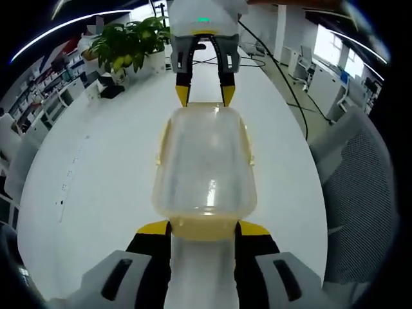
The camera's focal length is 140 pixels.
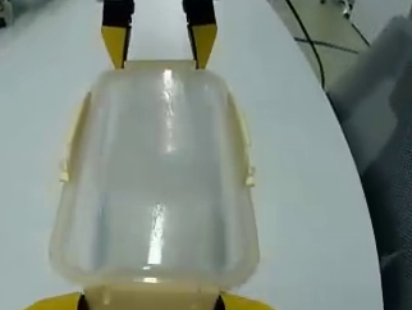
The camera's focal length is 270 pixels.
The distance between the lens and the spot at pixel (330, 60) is 194.4 centimetres.
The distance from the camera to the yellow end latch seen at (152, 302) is 10.6 centimetres.
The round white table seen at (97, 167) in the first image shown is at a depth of 23.9 centimetres.
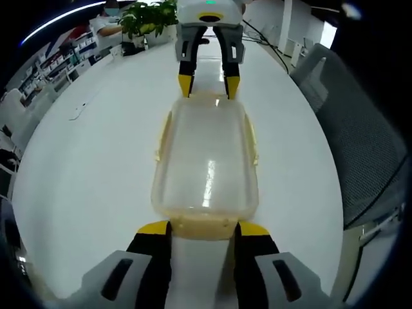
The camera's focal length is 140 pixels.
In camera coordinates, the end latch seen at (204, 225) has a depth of 11.1 centimetres.
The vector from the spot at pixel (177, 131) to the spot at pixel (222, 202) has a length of 10.6 centimetres.
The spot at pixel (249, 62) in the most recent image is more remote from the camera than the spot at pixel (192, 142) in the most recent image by 15.7 centimetres.
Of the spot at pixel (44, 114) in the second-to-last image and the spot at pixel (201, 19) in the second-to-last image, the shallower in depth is the spot at pixel (201, 19) in the second-to-last image.
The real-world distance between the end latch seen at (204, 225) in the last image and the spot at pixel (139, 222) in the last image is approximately 7.1 centimetres.
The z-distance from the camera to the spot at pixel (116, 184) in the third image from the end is 21.7 centimetres.
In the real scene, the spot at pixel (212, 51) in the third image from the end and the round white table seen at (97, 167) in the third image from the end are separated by 101.5 centimetres, point to point.
